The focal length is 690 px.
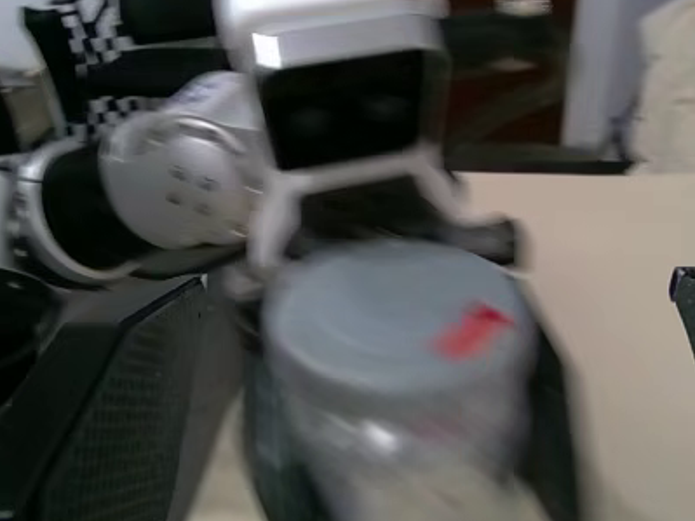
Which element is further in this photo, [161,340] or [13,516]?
[161,340]

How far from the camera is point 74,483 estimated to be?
0.063 meters

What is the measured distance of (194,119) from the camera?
269 millimetres

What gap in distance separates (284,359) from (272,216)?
0.071 metres

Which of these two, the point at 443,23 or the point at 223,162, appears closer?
the point at 443,23

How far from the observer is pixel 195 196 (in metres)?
0.274

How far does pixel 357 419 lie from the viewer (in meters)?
0.105

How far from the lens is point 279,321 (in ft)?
0.399

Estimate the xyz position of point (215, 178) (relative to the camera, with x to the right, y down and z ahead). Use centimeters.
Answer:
(-5.1, -3.2, 27.1)

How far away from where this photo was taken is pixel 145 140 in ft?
0.895

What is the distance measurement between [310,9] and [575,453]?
0.107 m

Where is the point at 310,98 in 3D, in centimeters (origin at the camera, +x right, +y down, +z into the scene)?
(-0.8, -3.6, 15.1)

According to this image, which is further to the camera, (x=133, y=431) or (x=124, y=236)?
(x=124, y=236)

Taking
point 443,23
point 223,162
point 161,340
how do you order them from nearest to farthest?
point 161,340
point 443,23
point 223,162

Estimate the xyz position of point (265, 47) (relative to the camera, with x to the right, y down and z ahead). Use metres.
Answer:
(-0.017, -0.045, 0.145)

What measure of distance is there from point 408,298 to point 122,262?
21.5cm

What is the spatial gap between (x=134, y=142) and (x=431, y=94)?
0.155m

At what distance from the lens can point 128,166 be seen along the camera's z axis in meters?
0.275

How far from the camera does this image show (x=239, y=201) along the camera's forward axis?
275 millimetres

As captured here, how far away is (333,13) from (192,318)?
0.280 feet

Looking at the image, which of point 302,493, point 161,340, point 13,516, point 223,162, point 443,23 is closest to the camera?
point 13,516

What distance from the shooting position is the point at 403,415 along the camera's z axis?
104 millimetres
